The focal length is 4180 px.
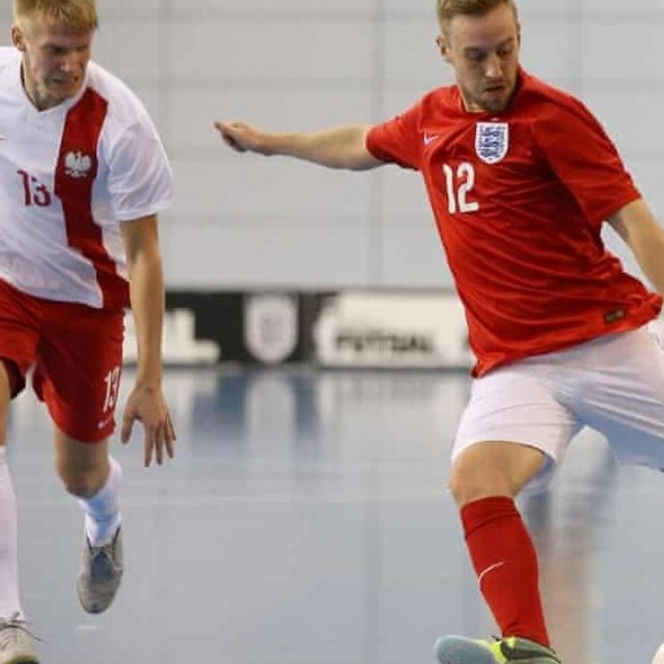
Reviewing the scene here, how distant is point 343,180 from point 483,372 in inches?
1027

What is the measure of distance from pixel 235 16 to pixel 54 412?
2456 centimetres

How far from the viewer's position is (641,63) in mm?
33965

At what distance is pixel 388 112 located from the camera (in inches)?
1350

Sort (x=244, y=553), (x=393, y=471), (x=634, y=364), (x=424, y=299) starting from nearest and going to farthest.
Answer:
(x=634, y=364) → (x=244, y=553) → (x=393, y=471) → (x=424, y=299)

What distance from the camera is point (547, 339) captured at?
8.32 meters

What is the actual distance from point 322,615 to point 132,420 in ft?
6.65

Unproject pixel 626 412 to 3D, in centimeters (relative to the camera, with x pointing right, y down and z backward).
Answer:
(59, 16, -838)

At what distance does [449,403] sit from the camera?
25605 millimetres

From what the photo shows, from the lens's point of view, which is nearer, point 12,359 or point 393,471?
point 12,359

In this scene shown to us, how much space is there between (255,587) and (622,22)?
22825mm

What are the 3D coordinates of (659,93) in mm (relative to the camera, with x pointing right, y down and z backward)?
(2672, -1948, -34089)

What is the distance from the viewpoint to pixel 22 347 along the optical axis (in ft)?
30.7

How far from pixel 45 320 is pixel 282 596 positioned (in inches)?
68.8

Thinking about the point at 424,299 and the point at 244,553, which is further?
the point at 424,299

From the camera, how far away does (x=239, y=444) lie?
20.0 meters

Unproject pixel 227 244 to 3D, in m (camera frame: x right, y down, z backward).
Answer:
(-0.87, -0.73, -34.73)

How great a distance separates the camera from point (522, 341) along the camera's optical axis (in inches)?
330

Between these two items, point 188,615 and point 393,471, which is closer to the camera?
point 188,615

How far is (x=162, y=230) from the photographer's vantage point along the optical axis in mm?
34853

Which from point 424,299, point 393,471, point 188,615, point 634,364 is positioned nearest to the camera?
point 634,364

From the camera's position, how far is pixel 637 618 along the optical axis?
407 inches

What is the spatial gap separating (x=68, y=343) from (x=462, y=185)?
170 centimetres
